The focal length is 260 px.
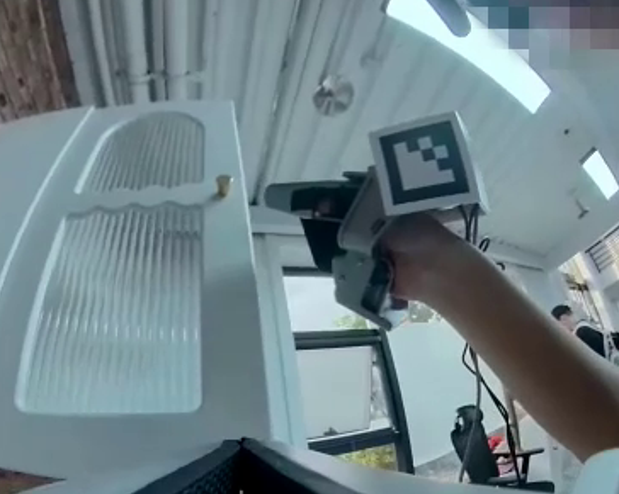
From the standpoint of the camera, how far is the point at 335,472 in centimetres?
6.6

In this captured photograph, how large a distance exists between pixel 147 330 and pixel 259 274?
5.564ft

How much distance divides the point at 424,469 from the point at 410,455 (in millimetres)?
250

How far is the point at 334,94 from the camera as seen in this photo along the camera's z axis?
1190 mm

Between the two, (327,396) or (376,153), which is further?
(327,396)

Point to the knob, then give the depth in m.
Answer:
[225, 189], 0.328 m

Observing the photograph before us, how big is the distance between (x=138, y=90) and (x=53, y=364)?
1171 mm

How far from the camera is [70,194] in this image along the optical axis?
0.875 feet

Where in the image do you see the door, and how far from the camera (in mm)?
(121, 306), 206 mm

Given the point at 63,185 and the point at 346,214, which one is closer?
the point at 346,214

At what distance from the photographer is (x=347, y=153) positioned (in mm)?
1927

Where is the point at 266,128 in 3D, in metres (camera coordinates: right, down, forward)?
(-0.247, -0.780, 1.665)

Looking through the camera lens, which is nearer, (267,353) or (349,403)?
(267,353)

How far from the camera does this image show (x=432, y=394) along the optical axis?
209.5 centimetres

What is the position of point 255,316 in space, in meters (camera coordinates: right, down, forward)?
(-0.050, 0.066, 0.238)

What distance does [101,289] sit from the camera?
8.31 inches

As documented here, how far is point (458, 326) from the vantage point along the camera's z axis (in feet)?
0.645

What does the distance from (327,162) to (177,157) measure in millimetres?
1681

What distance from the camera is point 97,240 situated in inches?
9.59
